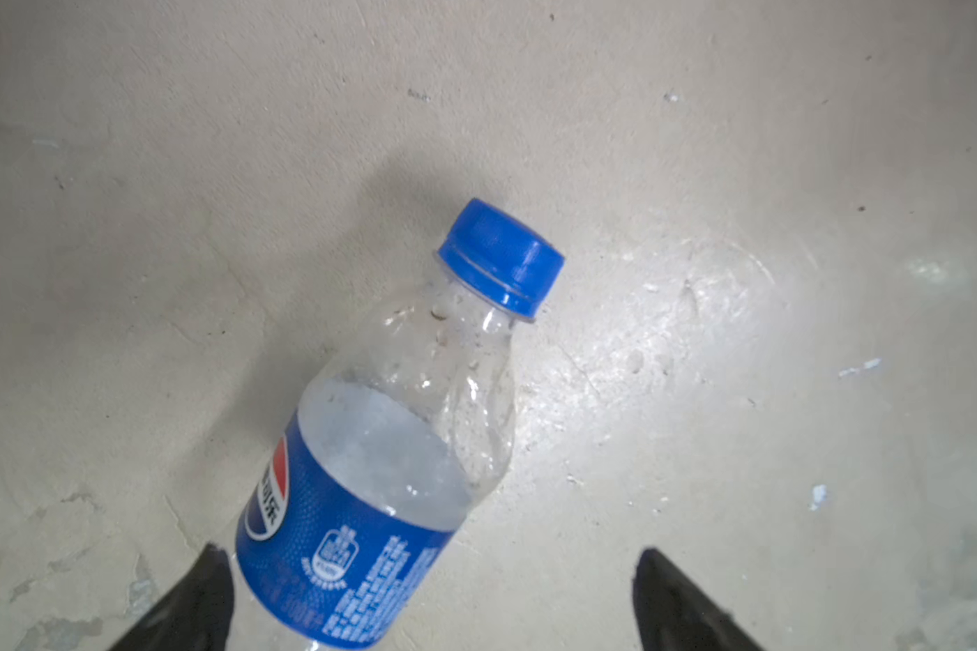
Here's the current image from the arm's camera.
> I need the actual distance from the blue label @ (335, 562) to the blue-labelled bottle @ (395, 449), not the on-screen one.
3.3 cm
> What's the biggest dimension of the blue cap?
2.8 cm
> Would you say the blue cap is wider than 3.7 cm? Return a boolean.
false
